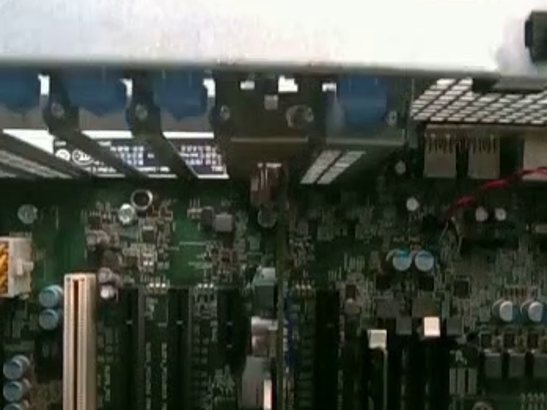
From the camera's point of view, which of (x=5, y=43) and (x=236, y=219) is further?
(x=236, y=219)

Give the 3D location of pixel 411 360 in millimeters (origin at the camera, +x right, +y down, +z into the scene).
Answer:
(58, 65, 254)

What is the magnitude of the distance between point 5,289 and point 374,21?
0.183 m

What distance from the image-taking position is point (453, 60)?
0.375 ft

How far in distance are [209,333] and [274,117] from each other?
0.134 meters

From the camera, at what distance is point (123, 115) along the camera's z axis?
15.6cm

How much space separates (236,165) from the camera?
20.8 cm

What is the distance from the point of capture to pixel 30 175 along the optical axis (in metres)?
0.244

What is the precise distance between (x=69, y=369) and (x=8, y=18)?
16.9 centimetres

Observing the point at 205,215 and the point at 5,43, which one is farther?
the point at 205,215

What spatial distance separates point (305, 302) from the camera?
260 millimetres

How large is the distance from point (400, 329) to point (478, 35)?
0.151 m

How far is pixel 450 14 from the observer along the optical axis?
115mm

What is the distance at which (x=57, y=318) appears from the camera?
24.9cm

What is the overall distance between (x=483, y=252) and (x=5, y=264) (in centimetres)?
19.4

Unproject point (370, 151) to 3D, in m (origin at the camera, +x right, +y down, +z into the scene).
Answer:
(0.026, -0.014, 0.169)

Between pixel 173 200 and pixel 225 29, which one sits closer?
pixel 225 29

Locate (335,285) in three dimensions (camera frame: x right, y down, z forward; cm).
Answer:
(2.6, 3.4, 26.1)

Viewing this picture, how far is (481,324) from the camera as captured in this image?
261mm

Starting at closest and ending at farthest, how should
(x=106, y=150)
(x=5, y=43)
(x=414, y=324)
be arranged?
1. (x=5, y=43)
2. (x=106, y=150)
3. (x=414, y=324)

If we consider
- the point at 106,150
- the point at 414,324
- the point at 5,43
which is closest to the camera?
the point at 5,43

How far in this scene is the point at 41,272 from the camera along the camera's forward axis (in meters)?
0.257

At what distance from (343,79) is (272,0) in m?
0.034
